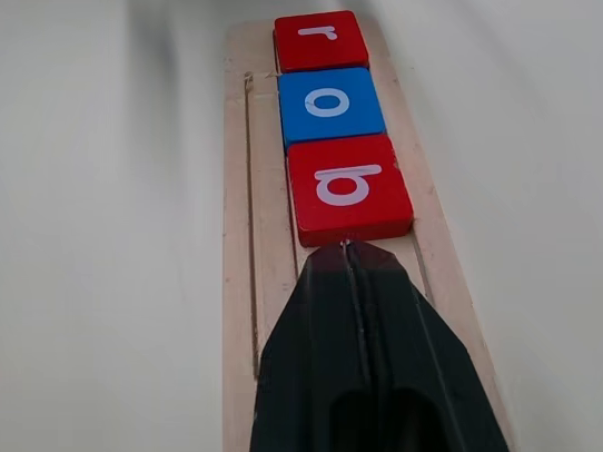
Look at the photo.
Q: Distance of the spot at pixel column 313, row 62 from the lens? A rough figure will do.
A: 14cm
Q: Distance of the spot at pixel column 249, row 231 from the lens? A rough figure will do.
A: 12cm
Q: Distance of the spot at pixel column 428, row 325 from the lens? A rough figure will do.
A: 7cm
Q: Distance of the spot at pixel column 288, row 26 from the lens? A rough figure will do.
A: 15cm
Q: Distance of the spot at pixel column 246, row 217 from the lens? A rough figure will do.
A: 12cm
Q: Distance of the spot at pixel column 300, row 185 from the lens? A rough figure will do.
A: 11cm
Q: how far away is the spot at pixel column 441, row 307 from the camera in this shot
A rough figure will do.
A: 10cm
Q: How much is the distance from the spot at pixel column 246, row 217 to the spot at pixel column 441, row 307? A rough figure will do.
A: 6cm
